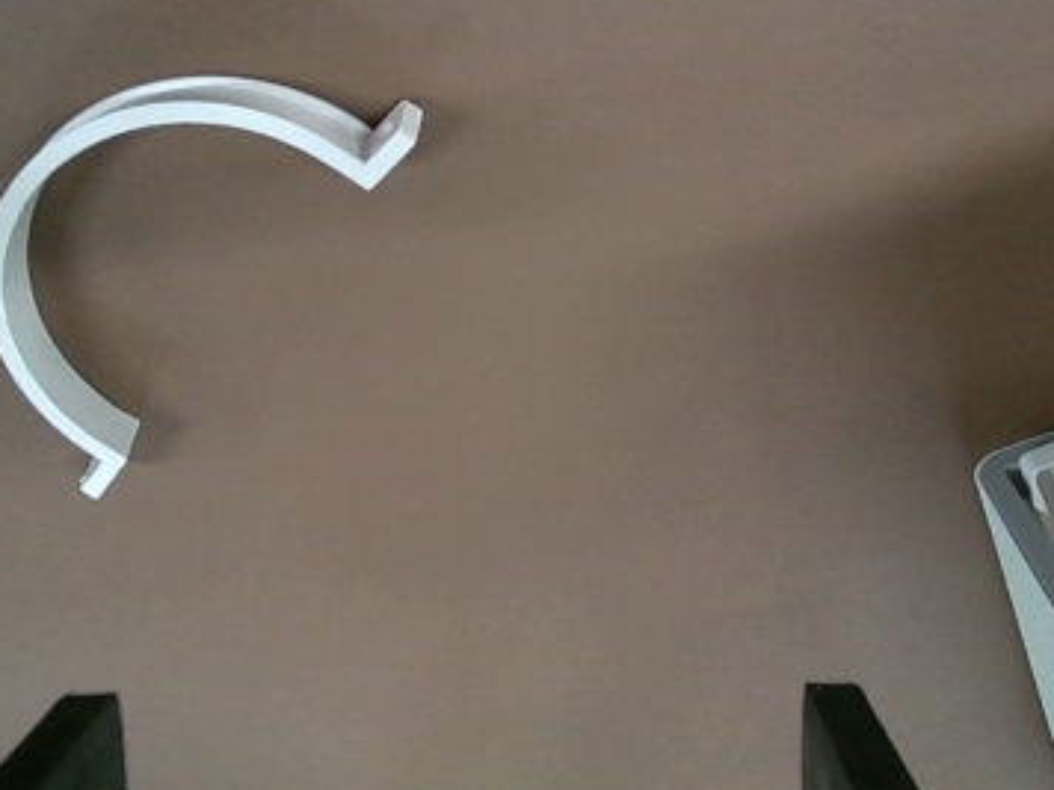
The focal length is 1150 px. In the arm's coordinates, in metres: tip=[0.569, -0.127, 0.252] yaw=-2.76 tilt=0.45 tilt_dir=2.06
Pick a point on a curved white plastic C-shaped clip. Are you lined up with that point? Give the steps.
Curved white plastic C-shaped clip: pixel (16, 279)
Where the gripper would land: (464, 70)
Gap right in the picture ≈ -0.161 m
Gap up in the picture ≈ -0.065 m
Picture right, in the arm's axes = (cos(yaw), sin(yaw)) = (cos(-2.76), sin(-2.76)) = (-0.928, -0.372)
Picture up, in the arm's axes = (-sin(yaw), cos(yaw)) = (0.372, -0.928)
Move = gap right × picture right + gap up × picture up = -0.161 × (-0.928, -0.372) + (-0.065) × (0.372, -0.928) = (0.125, 0.120) m
New position = tip + move = (0.569, -0.127) + (0.125, 0.120) = (0.694, -0.007) m
Length of the move = √(0.125² + 0.120²) = 0.173 m
Lined up (within 0.02 m)? 0.173 ≥ 0.02, so no
